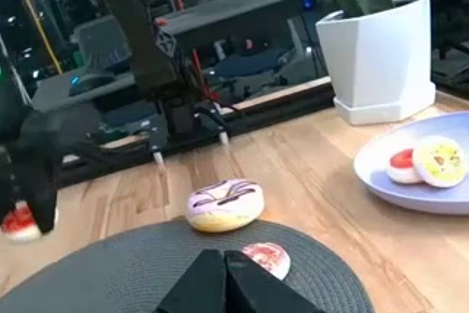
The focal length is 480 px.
<question>how much further forward from the fingertips to the donut at column 227, row 202
A: 61 centimetres
B: 19 centimetres
C: 34 centimetres</question>
<answer>C: 34 centimetres</answer>
